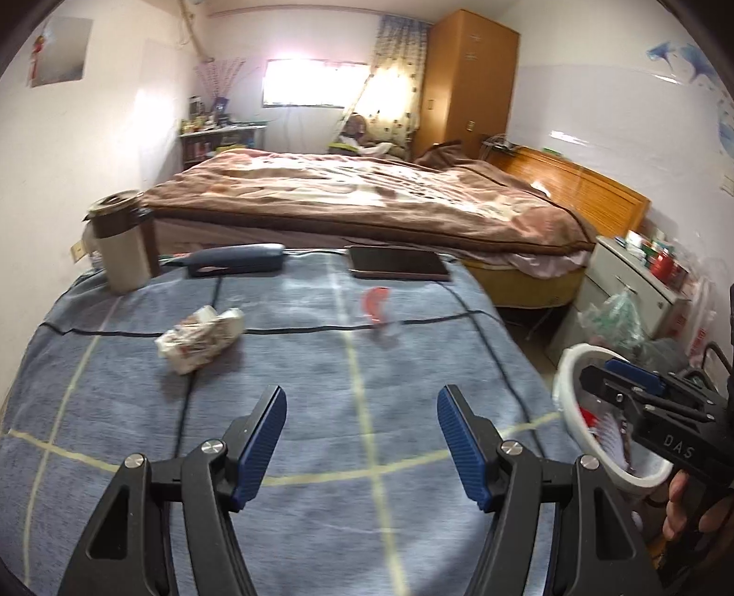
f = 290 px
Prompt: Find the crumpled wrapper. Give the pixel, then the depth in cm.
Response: 200,338, 22 centimeters

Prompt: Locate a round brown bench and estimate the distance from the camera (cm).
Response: round brown bench not visible

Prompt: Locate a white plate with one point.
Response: not in view

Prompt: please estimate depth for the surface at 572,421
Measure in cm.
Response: 23

